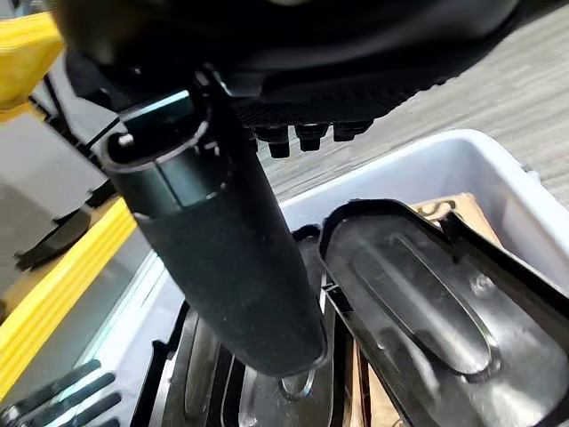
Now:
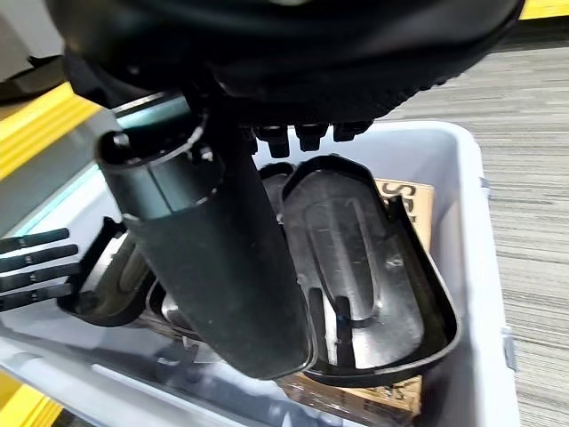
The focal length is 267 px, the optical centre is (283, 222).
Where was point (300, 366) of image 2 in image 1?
on the gripper
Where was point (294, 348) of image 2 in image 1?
on the gripper
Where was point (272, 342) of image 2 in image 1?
on the gripper
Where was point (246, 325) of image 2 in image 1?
on the gripper
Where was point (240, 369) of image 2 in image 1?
on the gripper
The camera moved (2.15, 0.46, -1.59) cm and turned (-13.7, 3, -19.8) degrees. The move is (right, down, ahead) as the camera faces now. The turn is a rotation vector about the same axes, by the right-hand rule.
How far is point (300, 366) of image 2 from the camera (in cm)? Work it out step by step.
Match in image 1: it moves with the camera, so can't triangulate
Depth by eye ~ 10.0 cm
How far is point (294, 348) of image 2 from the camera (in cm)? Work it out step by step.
Match in image 1: it moves with the camera, so can't triangulate
Depth by eye ~ 9.3 cm
